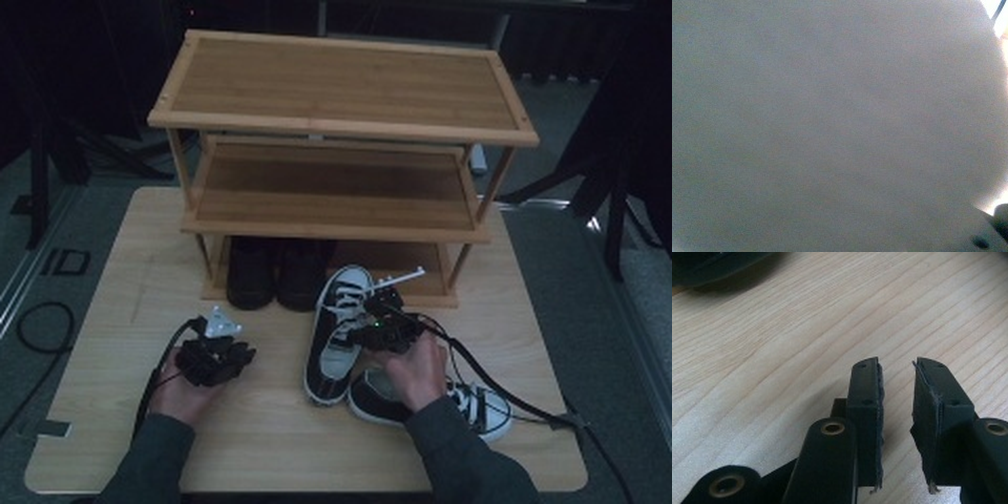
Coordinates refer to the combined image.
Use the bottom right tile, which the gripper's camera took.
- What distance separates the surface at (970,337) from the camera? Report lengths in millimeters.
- 136 mm
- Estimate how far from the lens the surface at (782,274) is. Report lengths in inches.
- 6.1 in
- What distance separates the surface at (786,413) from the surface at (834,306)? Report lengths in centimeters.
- 5.8 cm
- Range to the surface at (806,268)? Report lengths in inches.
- 6.2 in
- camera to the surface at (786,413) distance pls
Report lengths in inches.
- 5.0 in
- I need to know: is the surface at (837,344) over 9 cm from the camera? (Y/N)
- Y
